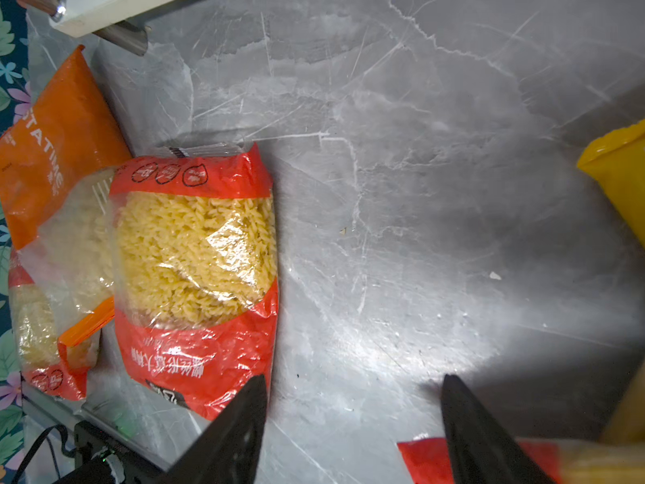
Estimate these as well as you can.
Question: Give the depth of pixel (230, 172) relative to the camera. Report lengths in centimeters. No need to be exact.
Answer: Roughly 21 centimeters.

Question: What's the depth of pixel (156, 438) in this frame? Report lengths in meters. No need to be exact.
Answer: Looks like 0.34 meters.

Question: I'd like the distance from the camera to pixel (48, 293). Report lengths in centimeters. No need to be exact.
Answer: 34 centimeters from the camera.

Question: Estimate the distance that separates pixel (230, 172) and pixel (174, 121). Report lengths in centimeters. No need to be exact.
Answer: About 14 centimeters.

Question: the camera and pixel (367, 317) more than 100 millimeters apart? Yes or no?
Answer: Yes.

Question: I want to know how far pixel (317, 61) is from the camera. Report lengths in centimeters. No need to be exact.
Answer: Approximately 20 centimeters.

